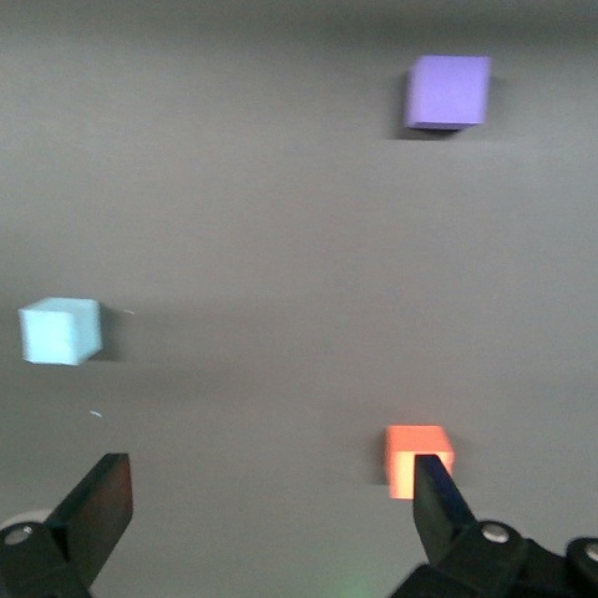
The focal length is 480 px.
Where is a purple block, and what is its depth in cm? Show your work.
Pixel: (447, 86)
Edges: (447, 56), (447, 128)
Apparent size = 128 - 56 = 72 px
Actual size: about 6.4 cm
Distance from the camera = focal length * actual size / apparent size = 480 * 6.4 / 72 = 42.7 cm
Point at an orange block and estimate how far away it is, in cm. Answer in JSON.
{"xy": [406, 441], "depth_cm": 56.6}
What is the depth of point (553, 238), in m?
0.53
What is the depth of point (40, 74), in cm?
52.8
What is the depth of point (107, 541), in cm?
13.2
